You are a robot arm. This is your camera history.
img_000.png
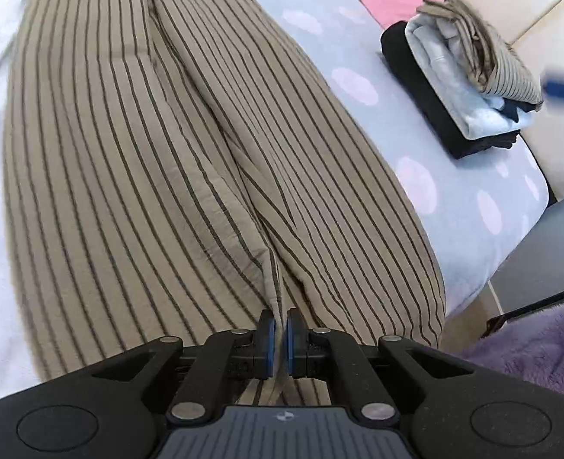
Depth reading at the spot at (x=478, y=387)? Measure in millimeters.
I'd estimate 59 millimeters.

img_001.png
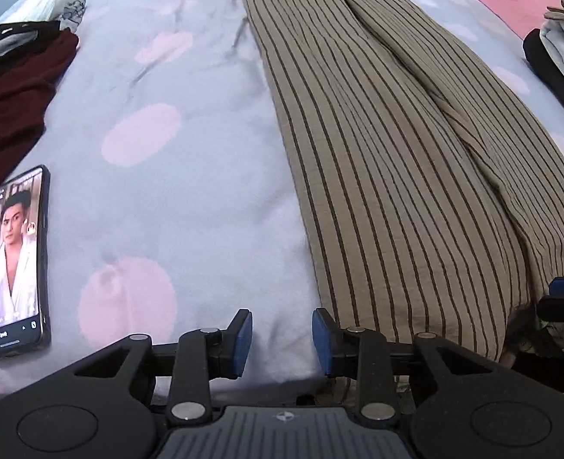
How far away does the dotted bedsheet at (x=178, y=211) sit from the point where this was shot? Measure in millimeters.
The camera is 214 millimeters from the dotted bedsheet at (x=178, y=211).

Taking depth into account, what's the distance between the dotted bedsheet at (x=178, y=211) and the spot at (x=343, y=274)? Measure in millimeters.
approx 117 millimeters

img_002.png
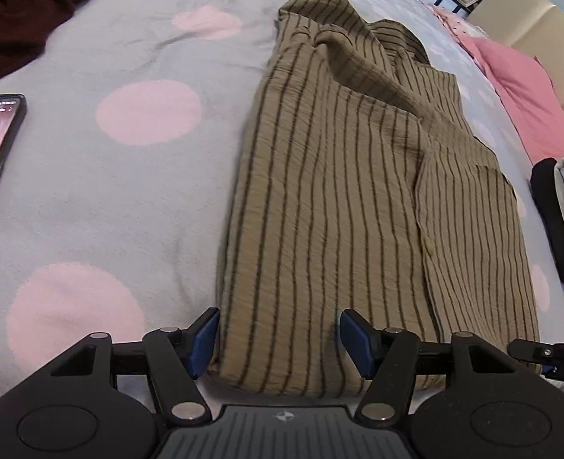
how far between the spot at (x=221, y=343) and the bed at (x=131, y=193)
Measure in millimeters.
Just about 99 millimeters.

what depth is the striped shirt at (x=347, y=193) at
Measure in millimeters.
It's about 206 millimeters away.

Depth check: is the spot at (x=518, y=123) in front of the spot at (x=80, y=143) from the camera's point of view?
No.

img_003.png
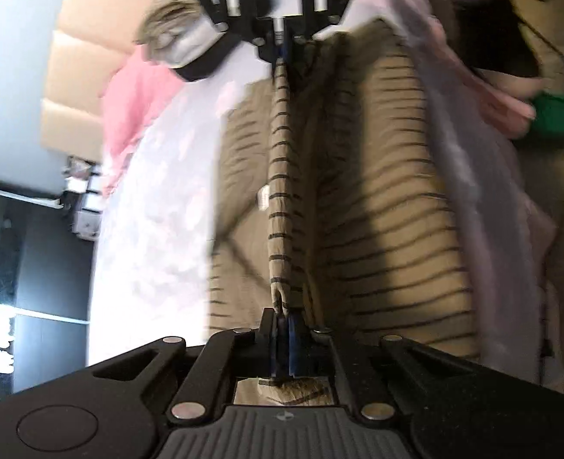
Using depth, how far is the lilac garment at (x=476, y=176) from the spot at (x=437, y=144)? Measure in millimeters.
They're about 33 millimeters apart.

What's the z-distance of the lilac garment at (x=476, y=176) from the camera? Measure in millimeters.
About 181 millimeters from the camera.

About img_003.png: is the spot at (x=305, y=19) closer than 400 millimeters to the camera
Yes.

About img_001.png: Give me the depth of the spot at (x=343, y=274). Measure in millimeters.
It's 192 millimeters away.

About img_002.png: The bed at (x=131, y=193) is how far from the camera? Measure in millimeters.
Depth: 168 millimeters.

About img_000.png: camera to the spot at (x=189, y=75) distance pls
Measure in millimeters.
About 239 millimeters from the camera.

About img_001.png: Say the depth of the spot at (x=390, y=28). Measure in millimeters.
I'd say 328 millimeters.

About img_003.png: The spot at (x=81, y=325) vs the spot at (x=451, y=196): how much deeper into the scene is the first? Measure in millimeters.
About 1880 millimeters further away.

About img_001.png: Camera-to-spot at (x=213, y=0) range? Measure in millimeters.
I'd estimate 403 millimeters.

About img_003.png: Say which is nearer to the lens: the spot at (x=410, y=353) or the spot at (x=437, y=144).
The closer one is the spot at (x=410, y=353).

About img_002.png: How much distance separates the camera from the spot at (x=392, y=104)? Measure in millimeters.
About 280 millimeters.

